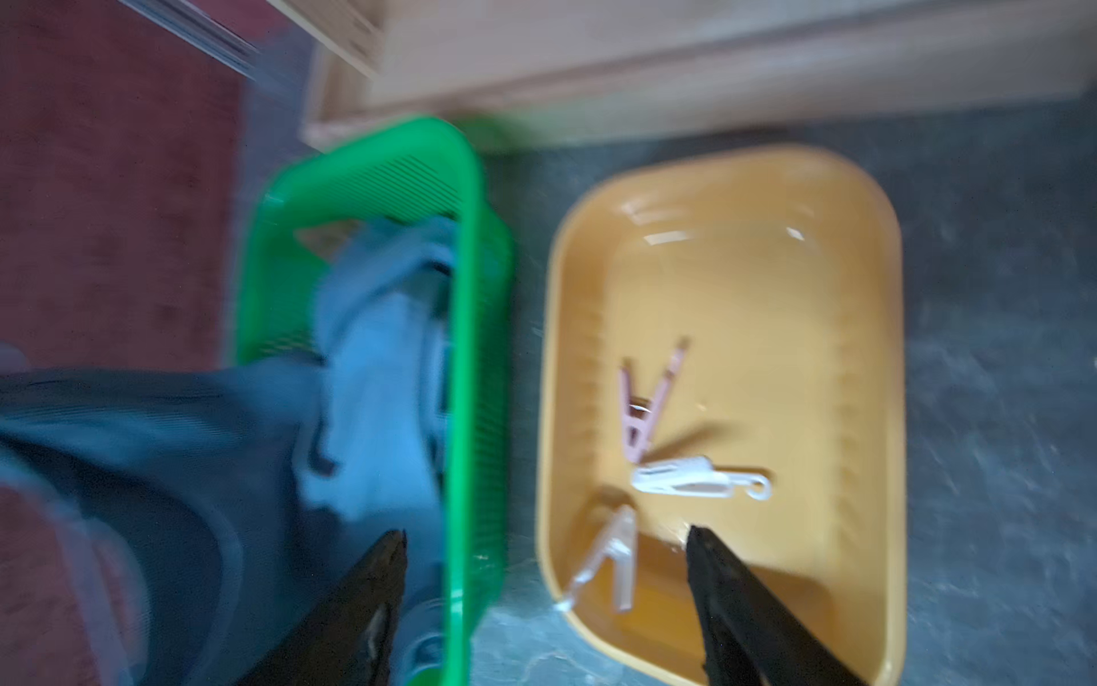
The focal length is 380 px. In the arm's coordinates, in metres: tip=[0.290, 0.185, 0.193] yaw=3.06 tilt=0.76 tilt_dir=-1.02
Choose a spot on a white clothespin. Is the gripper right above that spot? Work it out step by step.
White clothespin: at (687, 475)
Spot straight below the gripper: (680, 451)
Offset right in the picture: about 0.006 m
Offset up in the picture: about -0.012 m
Picture right, in the arm's axes = (cos(yaw), sin(yaw)) = (cos(3.06), sin(3.06)) = (-0.997, 0.082)
Picture up, in the arm's axes = (-sin(yaw), cos(yaw)) = (-0.082, -0.997)
Move = offset right * picture right + offset up * picture up = 0.006 * (-0.997, 0.082) + (-0.012) * (-0.082, -0.997) = (-0.005, 0.012) m
New position = tip + move = (0.290, 0.185) + (-0.005, 0.012) = (0.285, 0.197) m
Length of the move = sqrt((-0.005)^2 + 0.012^2) = 0.013 m
Lined up (within 0.02 m)? 0.013 < 0.02, so yes
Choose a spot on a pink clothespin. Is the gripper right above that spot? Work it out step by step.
Pink clothespin: at (637, 418)
Spot straight below the gripper: (680, 451)
Offset right in the picture: about -0.025 m
Offset up in the picture: about 0.020 m
Picture right, in the arm's axes = (cos(yaw), sin(yaw)) = (cos(3.06), sin(3.06)) = (-0.997, 0.082)
Picture up, in the arm's axes = (-sin(yaw), cos(yaw)) = (-0.082, -0.997)
Move = offset right * picture right + offset up * picture up = -0.025 * (-0.997, 0.082) + 0.020 * (-0.082, -0.997) = (0.023, -0.022) m
New position = tip + move = (0.290, 0.185) + (0.023, -0.022) = (0.313, 0.163) m
Length of the move = sqrt(0.023^2 + (-0.022)^2) = 0.032 m
Lined up (within 0.02 m)? 0.032 >= 0.02, so no
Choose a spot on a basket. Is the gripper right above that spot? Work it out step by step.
Basket: at (405, 175)
Spot straight below the gripper: (680, 451)
Offset right in the picture: about -0.187 m
Offset up in the picture: about 0.193 m
Picture right, in the arm's axes = (cos(yaw), sin(yaw)) = (cos(3.06), sin(3.06)) = (-0.997, 0.082)
Picture up, in the arm's axes = (-sin(yaw), cos(yaw)) = (-0.082, -0.997)
Move = offset right * picture right + offset up * picture up = -0.187 * (-0.997, 0.082) + 0.193 * (-0.082, -0.997) = (0.171, -0.208) m
New position = tip + move = (0.290, 0.185) + (0.171, -0.208) = (0.461, -0.023) m
Length of the move = sqrt(0.171^2 + (-0.208)^2) = 0.269 m
Lined up (within 0.02 m)? 0.269 >= 0.02, so no
